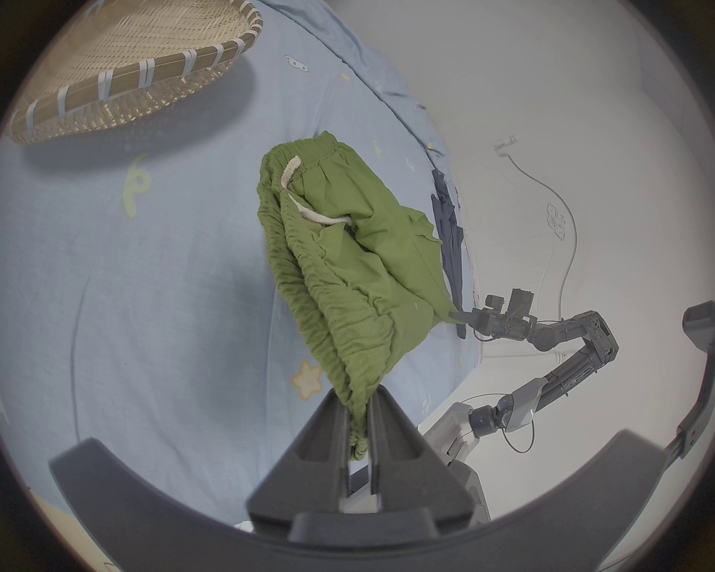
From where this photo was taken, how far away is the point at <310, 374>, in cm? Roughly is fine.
17
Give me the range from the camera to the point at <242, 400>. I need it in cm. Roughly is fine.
12
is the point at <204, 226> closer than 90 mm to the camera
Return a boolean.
false
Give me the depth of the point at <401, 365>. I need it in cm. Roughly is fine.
30
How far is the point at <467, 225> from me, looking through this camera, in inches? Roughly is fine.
42
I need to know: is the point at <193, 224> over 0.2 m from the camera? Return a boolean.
false
